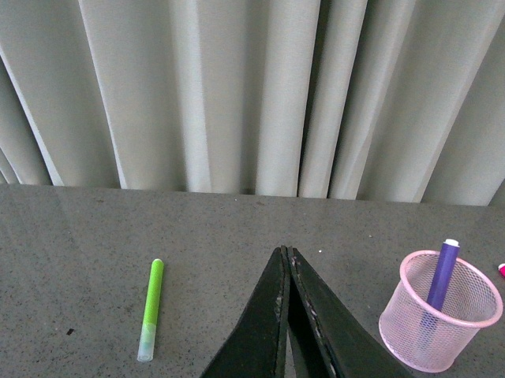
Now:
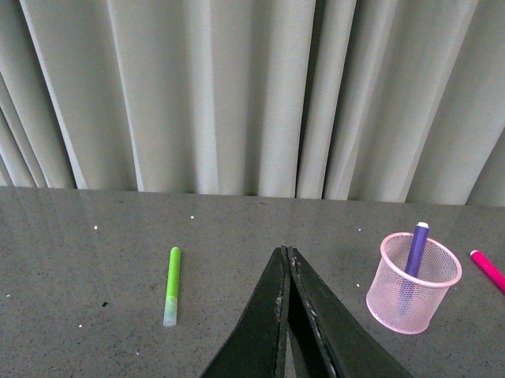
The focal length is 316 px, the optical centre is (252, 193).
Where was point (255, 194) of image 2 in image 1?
[252, 191]
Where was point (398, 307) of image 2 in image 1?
[417, 341]
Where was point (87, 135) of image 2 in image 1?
[60, 126]
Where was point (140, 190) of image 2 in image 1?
[122, 187]
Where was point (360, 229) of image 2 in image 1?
[370, 235]
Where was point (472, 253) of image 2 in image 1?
[500, 266]
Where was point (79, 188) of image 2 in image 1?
[54, 185]
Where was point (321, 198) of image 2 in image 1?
[326, 198]
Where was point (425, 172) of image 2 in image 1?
[444, 170]
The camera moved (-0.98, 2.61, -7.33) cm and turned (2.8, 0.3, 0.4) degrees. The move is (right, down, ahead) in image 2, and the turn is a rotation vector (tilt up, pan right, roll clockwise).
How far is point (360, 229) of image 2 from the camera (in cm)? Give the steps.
Same point in image 1: (370, 235)
Lens distortion: small
With the camera's turn undone = (370, 235) rotated by (-2.8, -0.3, -0.4) degrees = (369, 250)
Parallax in y = 250 - 229 = 21 px
Pixels from centre = 250 - 193 = 57 px
Depth = (focal length * move down - pixels from centre * move ahead) / parallax = (316 * 2.61 - 57 * (-7.33)) / 21 = (824.76 - (-417.81)) / 21 = 1242.57 / 21 = 59.2 cm
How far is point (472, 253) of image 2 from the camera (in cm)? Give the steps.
Same point in image 1: (500, 266)
Lens distortion: small
With the camera's turn undone = (500, 266) rotated by (-2.8, -0.3, -0.4) degrees = (501, 280)
Parallax in x = 501 - 472 = 29 px
Pixels from centre = 501 - 252 = 249 px
Depth = (focal length * move right - pixels from centre * move ahead) / parallax = (316 * (-0.98) - 249 * (-7.33)) / 29 = (-309.68 - (-1825.17)) / 29 = 1515.49 / 29 = 52.3 cm
